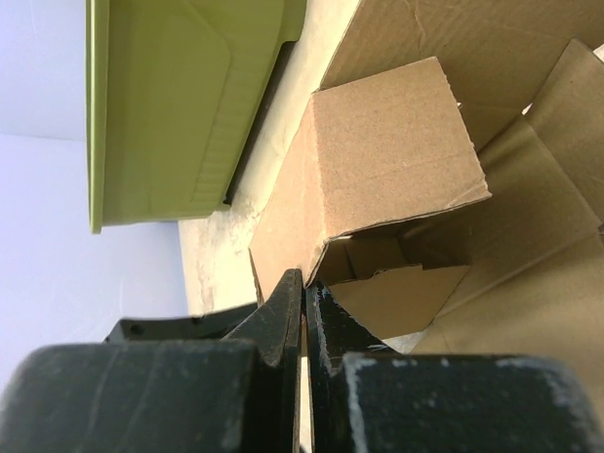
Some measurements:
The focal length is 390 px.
Q1. What is the distance between the camera and the spot at pixel x=94, y=12?
A1. 0.262 m

Q2. What is the distance between the camera and the spot at pixel x=521, y=271?
A2. 0.173 m

Q3. What is the distance between the camera and the spot at pixel x=562, y=18?
A3. 0.128 m

Q4. What is the distance between the camera and the spot at pixel x=429, y=50?
A4. 0.123 m

Q5. What is the distance between the camera and the spot at pixel x=369, y=63?
A5. 0.122 m

Q6. What is the distance between the camera and the spot at pixel x=446, y=202?
A6. 0.097 m

Q7. How far back from the lens is the spot at pixel x=413, y=144?
A7. 0.108 m

